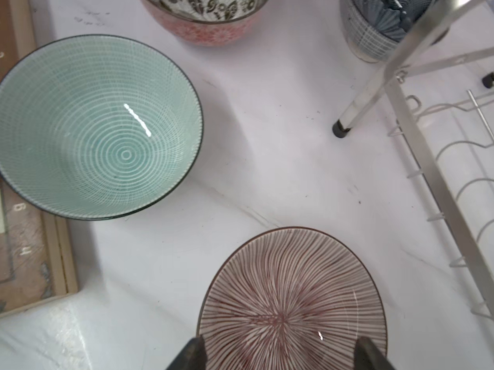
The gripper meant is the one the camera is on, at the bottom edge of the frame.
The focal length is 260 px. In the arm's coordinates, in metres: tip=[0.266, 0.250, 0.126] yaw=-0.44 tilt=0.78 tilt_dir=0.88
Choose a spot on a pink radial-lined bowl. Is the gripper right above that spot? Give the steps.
Pink radial-lined bowl: pixel (291, 305)
Going straight down, the gripper lands at: (241, 319)
Gap right in the picture ~ 0.039 m
Gap up in the picture ~ 0.007 m
Picture right, in the arm's axes = (cos(yaw), sin(yaw)) = (cos(-0.44), sin(-0.44)) = (0.905, -0.426)
Picture up, in the arm's axes = (-sin(yaw), cos(yaw)) = (0.426, 0.905)
Move = gap right * picture right + gap up * picture up = 0.039 * (0.905, -0.426) + 0.007 * (0.426, 0.905) = (0.038, -0.010) m
Target = tip + move = (0.266, 0.250) + (0.038, -0.010) = (0.304, 0.240) m
Distance to move = sqrt(0.038**2 + (-0.010)**2) = 0.039 m
Lined up (within 0.02 m)? 0.039 >= 0.02, so no
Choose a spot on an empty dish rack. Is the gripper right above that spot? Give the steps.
Empty dish rack: pixel (467, 228)
Going straight down, the gripper lands at: (241, 319)
Gap right in the picture ~ 0.130 m
Gap up in the picture ~ 0.052 m
Picture right, in the arm's axes = (cos(yaw), sin(yaw)) = (cos(-0.44), sin(-0.44)) = (0.905, -0.426)
Picture up, in the arm's axes = (-sin(yaw), cos(yaw)) = (0.426, 0.905)
Move = gap right * picture right + gap up * picture up = 0.130 * (0.905, -0.426) + 0.052 * (0.426, 0.905) = (0.140, -0.008) m
Target = tip + move = (0.266, 0.250) + (0.140, -0.008) = (0.406, 0.242) m
Distance to move = sqrt(0.140**2 + (-0.008)**2) = 0.140 m
Lined up (within 0.02 m)? 0.140 >= 0.02, so no
